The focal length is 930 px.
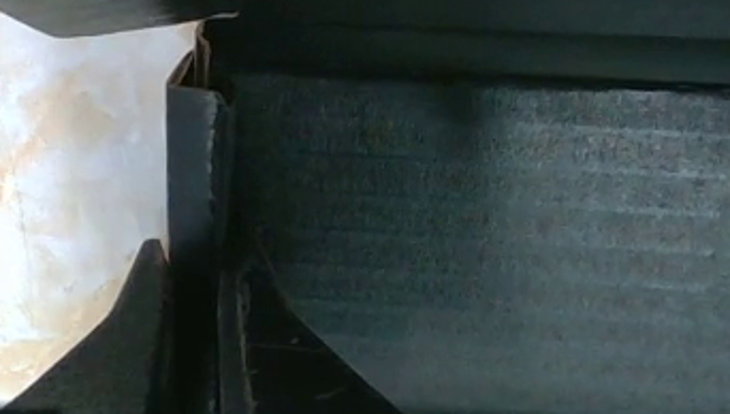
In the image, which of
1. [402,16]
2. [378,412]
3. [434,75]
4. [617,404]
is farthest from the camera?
[617,404]

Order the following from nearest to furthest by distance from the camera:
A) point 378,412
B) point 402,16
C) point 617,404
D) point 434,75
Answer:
point 378,412 < point 402,16 < point 434,75 < point 617,404

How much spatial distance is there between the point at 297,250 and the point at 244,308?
0.038m

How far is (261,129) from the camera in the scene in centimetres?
14.2

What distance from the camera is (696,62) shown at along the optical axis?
5.42 inches

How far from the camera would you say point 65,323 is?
15.7 cm

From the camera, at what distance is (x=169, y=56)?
5.57 inches

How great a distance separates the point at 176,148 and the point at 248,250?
2.7 centimetres

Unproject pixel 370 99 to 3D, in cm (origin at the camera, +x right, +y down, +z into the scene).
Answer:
(0.0, -1.6, 14.1)

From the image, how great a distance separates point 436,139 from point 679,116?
0.035 metres

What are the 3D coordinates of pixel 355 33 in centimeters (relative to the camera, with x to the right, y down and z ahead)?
(-0.2, -2.4, 12.8)

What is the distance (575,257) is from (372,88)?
4.2 cm

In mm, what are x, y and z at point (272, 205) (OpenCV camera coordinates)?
(-15, 0, 148)

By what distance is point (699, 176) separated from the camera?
0.149 meters

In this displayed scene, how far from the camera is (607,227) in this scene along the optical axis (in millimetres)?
152

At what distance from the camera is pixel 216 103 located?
118 millimetres

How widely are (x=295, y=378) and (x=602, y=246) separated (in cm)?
7.6

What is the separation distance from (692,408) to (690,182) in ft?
0.131

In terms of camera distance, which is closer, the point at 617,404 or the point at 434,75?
the point at 434,75

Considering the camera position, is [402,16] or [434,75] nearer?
[402,16]

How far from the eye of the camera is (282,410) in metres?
0.083

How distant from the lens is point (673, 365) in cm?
16.1
